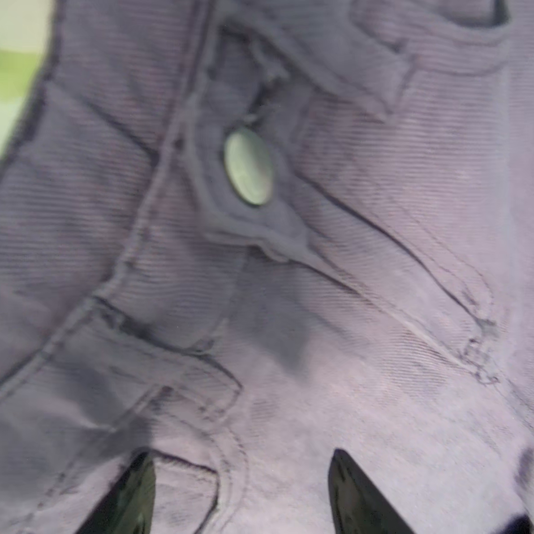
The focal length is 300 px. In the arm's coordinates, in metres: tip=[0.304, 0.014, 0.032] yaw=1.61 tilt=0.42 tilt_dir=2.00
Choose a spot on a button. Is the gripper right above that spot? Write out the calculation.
Button: pixel (247, 156)
Going straight down, the gripper lands at: (212, 404)
Error right in the image ≈ 0.012 m
Error up in the image ≈ 0.085 m
Image right, in the arm's axes = (cos(yaw), sin(yaw)) = (cos(1.61), sin(1.61)) = (-0.039, 0.999)
Image up, in the arm's axes = (-sin(yaw), cos(yaw)) = (-0.999, -0.039)
Move = error right × image right + error up × image up = 0.012 × (-0.039, 0.999) + 0.085 × (-0.999, -0.039) = (-0.085, 0.009) m
Goal = tip + move = (0.304, 0.014) + (-0.085, 0.009) = (0.219, 0.023) m
Length of the move = √((-0.085)² + 0.009²) = 0.085 m
Lined up (within 0.02 m)? 0.085 ≥ 0.02, so no
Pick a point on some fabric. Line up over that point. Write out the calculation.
Fabric: pixel (414, 316)
Going straight down, the gripper lands at: (212, 404)
Error right in the image ≈ 0.093 m
Error up in the image ≈ 0.023 m
Image right, in the arm's axes = (cos(yaw), sin(yaw)) = (cos(1.61), sin(1.61)) = (-0.039, 0.999)
Image up, in the arm's axes = (-sin(yaw), cos(yaw)) = (-0.999, -0.039)
Move = error right × image right + error up × image up = 0.093 × (-0.039, 0.999) + 0.023 × (-0.999, -0.039) = (-0.027, 0.092) m
Goal = tip + move = (0.304, 0.014) + (-0.027, 0.092) = (0.277, 0.106) m
Length of the move = √((-0.027)² + 0.092²) = 0.096 m
Lined up before the move (within 0.02 m)? 0.096 ≥ 0.02, so no
